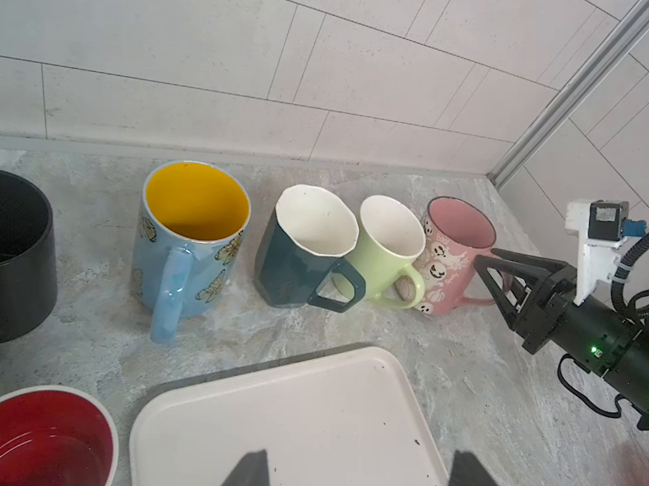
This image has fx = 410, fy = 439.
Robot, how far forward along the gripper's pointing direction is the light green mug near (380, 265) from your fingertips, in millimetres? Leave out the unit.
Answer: 318
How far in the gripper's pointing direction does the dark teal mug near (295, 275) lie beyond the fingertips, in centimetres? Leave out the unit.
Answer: 27.1
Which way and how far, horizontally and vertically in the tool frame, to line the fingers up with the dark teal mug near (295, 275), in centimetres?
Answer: 5.7 to the left, then 11.8 down
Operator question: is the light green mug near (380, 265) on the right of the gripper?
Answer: Yes
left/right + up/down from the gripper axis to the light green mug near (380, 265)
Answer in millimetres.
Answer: 28 to the right, then 136 down
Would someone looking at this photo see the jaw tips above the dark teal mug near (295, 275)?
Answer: No
